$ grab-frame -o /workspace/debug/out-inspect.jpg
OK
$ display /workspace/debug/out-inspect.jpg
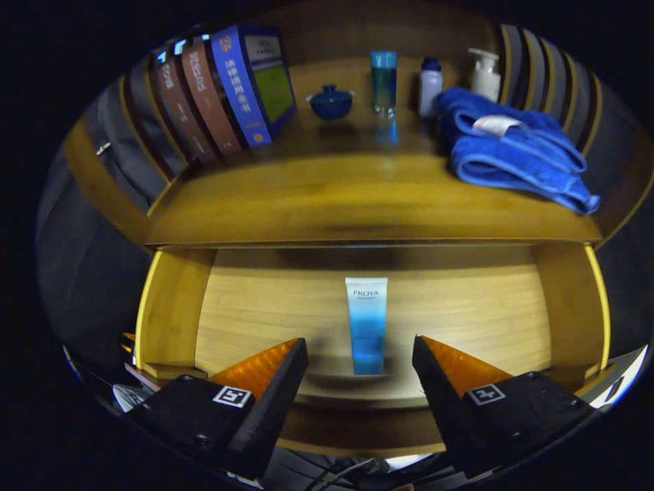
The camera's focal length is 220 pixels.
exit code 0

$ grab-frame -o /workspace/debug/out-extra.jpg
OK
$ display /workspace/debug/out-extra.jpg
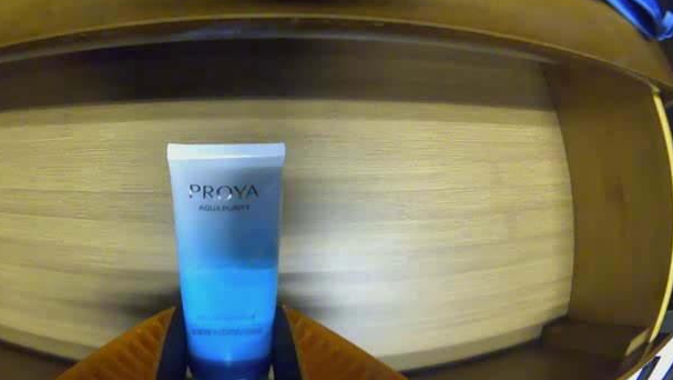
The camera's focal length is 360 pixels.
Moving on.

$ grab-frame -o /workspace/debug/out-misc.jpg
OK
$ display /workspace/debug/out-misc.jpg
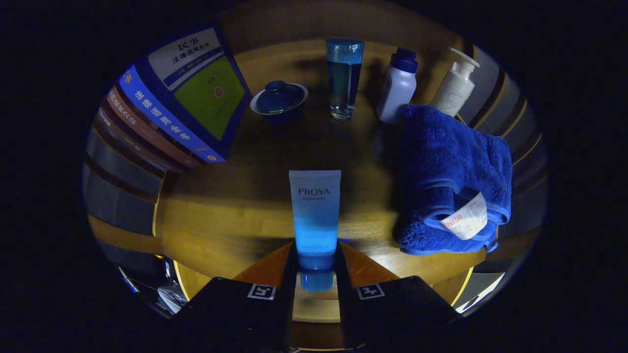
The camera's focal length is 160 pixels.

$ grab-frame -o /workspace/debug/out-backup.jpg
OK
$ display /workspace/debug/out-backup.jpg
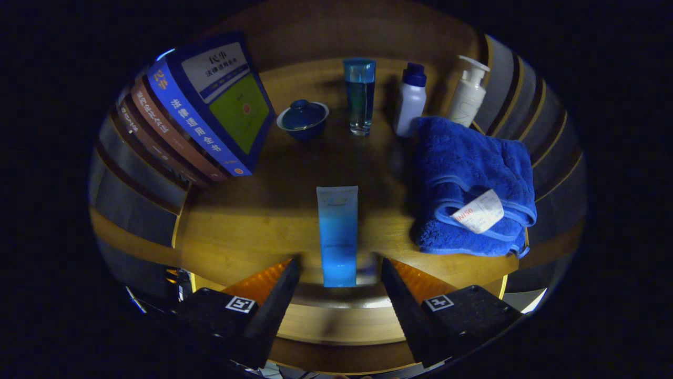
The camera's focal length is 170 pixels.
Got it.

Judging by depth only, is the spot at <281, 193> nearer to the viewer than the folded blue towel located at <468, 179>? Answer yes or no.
no

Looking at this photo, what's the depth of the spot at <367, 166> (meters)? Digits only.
0.212

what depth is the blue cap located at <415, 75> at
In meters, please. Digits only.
0.127

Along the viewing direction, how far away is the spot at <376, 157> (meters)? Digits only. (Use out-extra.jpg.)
0.181

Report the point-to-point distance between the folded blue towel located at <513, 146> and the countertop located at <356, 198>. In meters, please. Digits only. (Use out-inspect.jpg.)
0.154

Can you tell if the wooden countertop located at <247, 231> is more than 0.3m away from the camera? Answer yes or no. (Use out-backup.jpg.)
no

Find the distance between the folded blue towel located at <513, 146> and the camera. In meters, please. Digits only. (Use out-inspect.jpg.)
0.122

